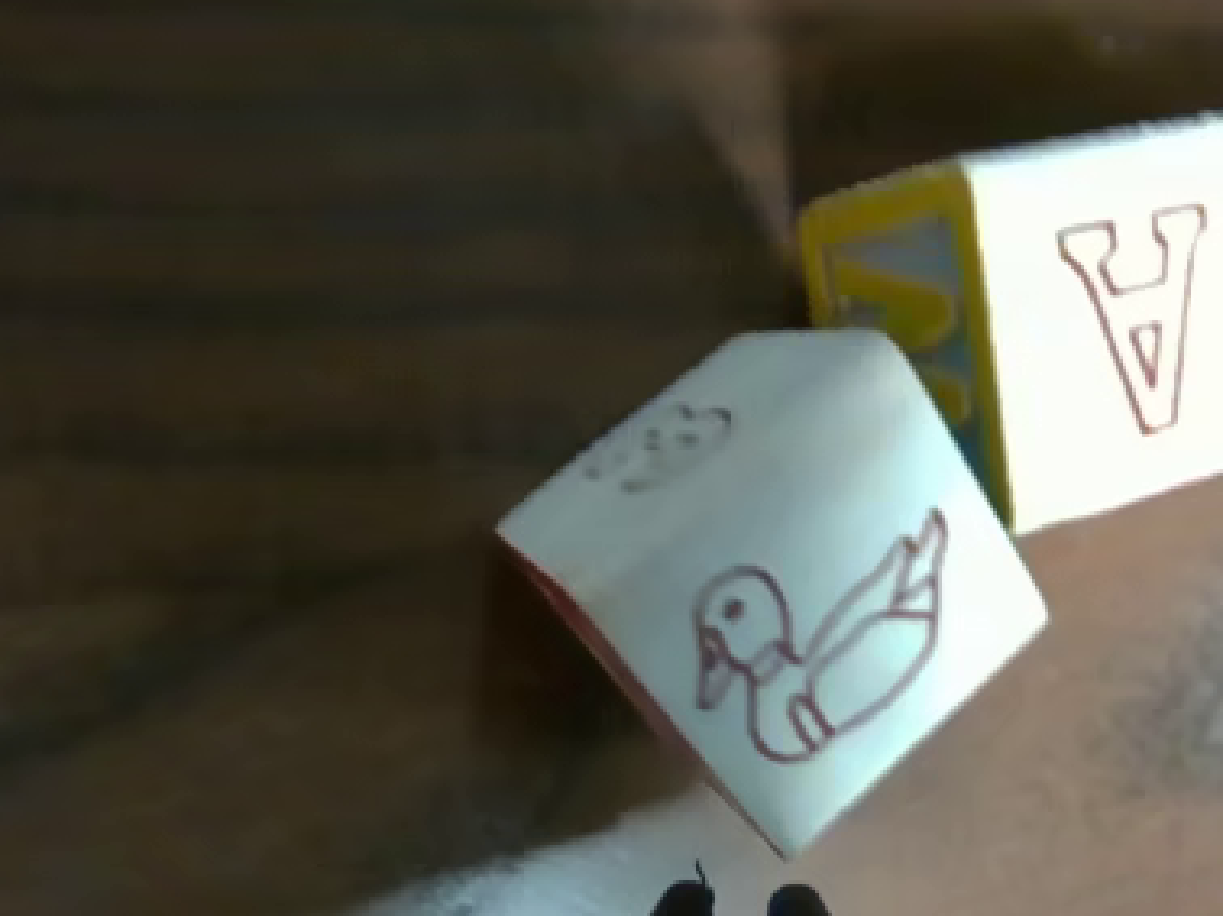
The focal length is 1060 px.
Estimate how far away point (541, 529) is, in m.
0.09
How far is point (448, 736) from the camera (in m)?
0.10
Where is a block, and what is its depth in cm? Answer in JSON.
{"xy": [765, 548], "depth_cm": 7.5}
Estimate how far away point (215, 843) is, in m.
0.09
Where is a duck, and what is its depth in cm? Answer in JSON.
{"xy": [820, 684], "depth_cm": 7.8}
